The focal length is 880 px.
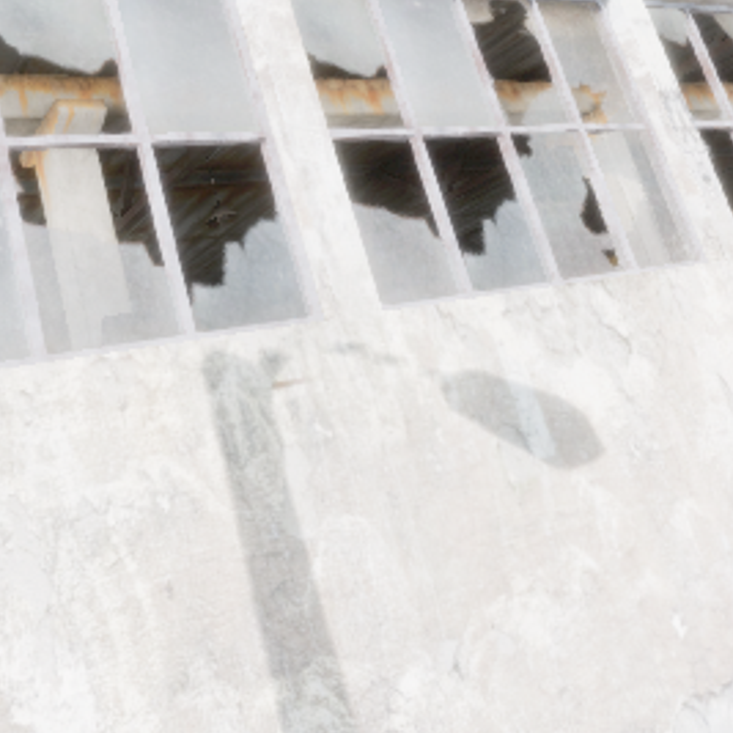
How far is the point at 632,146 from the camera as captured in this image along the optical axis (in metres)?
23.6

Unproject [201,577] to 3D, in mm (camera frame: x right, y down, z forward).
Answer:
(-868, 1055, 4575)

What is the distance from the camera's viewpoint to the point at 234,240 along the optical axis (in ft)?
69.8

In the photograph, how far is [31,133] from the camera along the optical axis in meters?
7.85

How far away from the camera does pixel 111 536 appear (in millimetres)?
4318

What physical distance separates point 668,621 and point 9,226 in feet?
16.1

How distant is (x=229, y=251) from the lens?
22115 millimetres

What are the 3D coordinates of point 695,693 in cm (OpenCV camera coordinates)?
(197, 200, 654)

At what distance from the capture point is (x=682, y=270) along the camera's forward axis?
7716mm

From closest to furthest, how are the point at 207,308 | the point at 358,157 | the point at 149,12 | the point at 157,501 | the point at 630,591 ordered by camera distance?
the point at 157,501
the point at 630,591
the point at 149,12
the point at 358,157
the point at 207,308

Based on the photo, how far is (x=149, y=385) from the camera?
15.1 ft

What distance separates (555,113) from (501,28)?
6.53 ft

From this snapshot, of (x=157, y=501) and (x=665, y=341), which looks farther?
(x=665, y=341)

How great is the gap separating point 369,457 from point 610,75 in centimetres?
1397

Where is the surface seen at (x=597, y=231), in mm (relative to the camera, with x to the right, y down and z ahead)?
(8069, -5177, 34554)

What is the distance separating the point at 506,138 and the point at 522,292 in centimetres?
139

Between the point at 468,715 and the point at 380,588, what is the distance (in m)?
0.83

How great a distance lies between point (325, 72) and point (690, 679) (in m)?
9.44

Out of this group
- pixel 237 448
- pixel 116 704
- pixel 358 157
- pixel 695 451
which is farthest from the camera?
pixel 358 157

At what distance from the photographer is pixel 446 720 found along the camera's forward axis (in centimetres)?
530

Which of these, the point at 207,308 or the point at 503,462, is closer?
the point at 503,462

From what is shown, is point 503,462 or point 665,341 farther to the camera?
point 665,341

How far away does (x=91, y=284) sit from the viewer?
7605 millimetres
